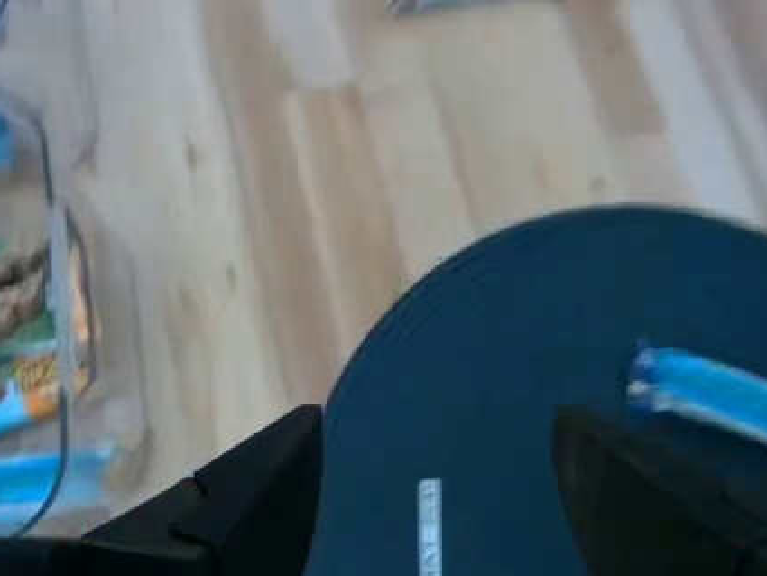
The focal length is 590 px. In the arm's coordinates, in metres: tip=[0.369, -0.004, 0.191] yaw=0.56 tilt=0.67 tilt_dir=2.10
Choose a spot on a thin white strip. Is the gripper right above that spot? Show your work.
Thin white strip: pixel (428, 540)
Going straight down, the gripper lands at: (400, 490)
Offset right in the picture ≈ 0.014 m
Offset up in the picture ≈ -0.025 m
Picture right, in the arm's axes = (cos(yaw), sin(yaw)) = (cos(0.56), sin(0.56)) = (0.847, 0.531)
Picture up, in the arm's axes = (-sin(yaw), cos(yaw)) = (-0.531, 0.847)
Move = offset right × picture right + offset up × picture up = 0.014 × (0.847, 0.531) + (-0.025) × (-0.531, 0.847) = (0.025, -0.014) m
Target = tip + move = (0.369, -0.004) + (0.025, -0.014) = (0.394, -0.018) m
Length of the move = √(0.025² + (-0.014)²) = 0.029 m
Lined up (within 0.02 m)? 0.029 ≥ 0.02, so no
